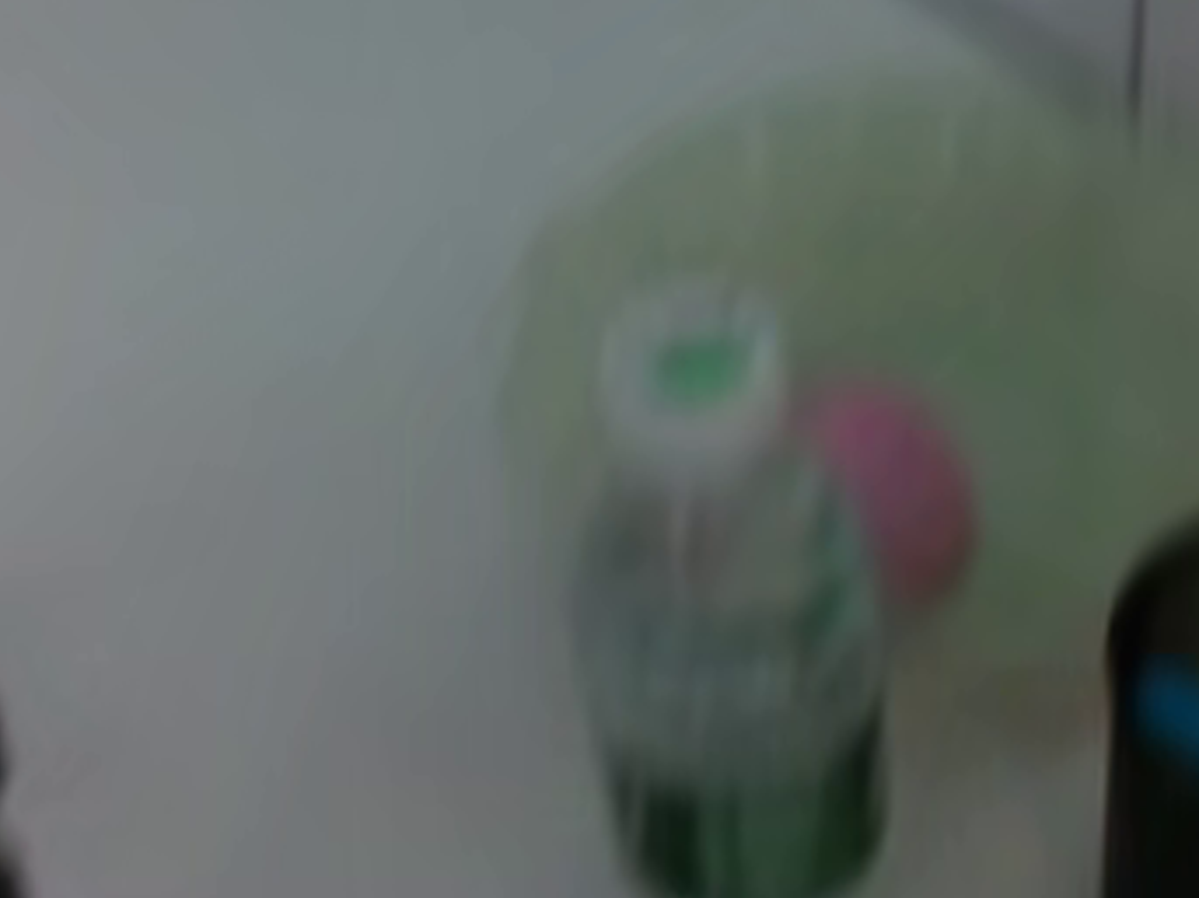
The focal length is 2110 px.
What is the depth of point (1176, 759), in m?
0.40
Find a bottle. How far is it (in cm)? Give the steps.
Position in the image: (725, 658)
Edges: (570, 625), (876, 586)
Size in the image = √((876 - 570)² + (625 - 586)²) = 308 px
True size ≈ 6.3 cm
Depth = focal length · true size / size in the image = 2110 · 6.3 / 308 = 43.2 cm
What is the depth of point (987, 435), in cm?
55.4
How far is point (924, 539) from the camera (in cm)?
49.2
